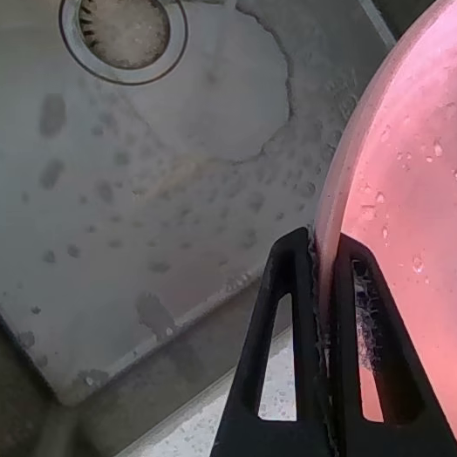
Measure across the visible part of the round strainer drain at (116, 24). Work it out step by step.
Actual span ≈ 11.3 cm
Edge pixels: (60, 24), (186, 24)
Span in the image = 186 - 60 = 126 px
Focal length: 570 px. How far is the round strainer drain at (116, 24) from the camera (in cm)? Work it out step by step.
Depth = focal length × actual span / span in the image = 570 × 11.3 / 126 = 51.1 cm
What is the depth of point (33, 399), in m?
0.435
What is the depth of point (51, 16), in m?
0.496
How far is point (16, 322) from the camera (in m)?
0.470
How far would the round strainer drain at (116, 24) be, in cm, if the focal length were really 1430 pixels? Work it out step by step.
Depth = focal length × actual span / span in the image = 1430 × 11.3 / 126 = 128.2 cm
